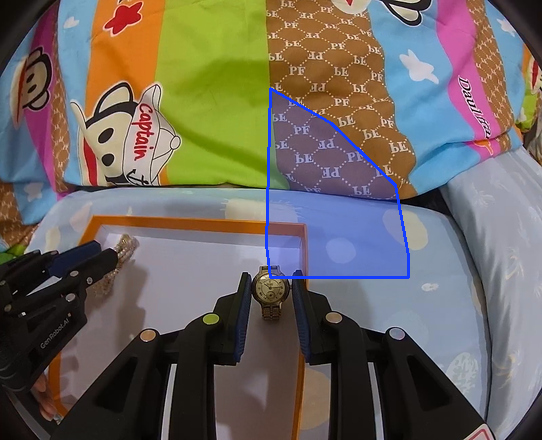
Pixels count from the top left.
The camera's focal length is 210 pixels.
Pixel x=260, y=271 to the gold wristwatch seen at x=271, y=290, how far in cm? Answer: approx. 1.4 cm
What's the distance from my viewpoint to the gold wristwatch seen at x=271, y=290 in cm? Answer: approx. 12.2 cm
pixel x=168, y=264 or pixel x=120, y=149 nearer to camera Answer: pixel x=168, y=264
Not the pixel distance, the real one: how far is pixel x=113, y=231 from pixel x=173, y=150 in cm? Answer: approx. 12.9 cm
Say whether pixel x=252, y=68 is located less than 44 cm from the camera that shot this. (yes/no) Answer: yes
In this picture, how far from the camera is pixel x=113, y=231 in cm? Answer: approx. 17.0 cm
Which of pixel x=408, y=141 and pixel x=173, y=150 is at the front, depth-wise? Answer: pixel x=408, y=141
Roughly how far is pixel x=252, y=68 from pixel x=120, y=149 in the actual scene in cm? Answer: approx. 20.2 cm
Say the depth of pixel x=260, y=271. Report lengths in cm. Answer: approx. 12.7 cm
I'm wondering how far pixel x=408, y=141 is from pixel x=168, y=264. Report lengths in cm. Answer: approx. 25.4 cm
